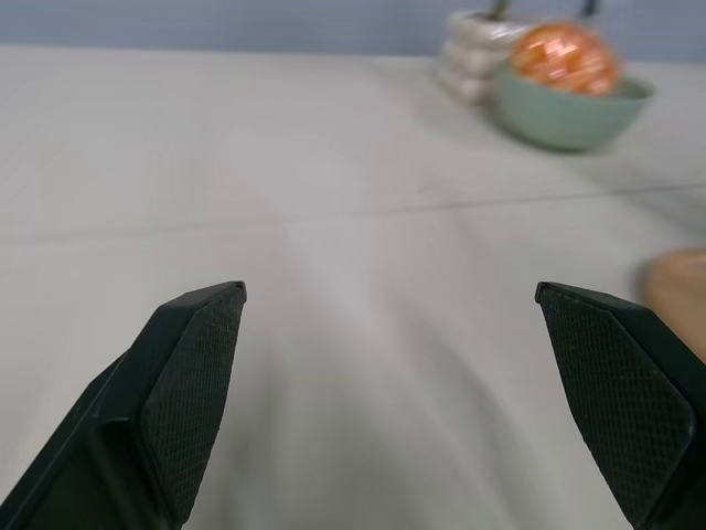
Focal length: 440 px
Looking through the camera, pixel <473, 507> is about 6 inches away.
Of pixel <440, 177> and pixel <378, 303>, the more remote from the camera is pixel <440, 177>.
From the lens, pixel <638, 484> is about 3 inches away.
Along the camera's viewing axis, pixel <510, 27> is 16 inches out.
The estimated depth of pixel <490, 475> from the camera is 6 inches.
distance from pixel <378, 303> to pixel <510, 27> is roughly 14 inches
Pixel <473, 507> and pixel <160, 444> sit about 5 inches from each other.
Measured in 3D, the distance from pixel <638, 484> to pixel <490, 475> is 4 inches.
